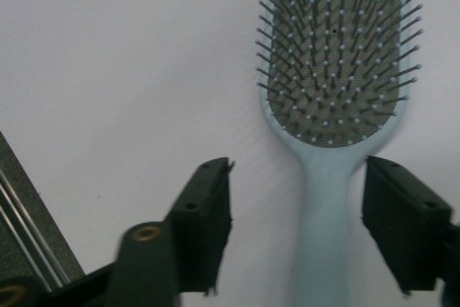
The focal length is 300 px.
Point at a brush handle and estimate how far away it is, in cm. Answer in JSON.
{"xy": [320, 287], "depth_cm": 13.6}
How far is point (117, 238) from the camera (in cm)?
17.5
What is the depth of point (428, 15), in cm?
15.2
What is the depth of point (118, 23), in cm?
18.7
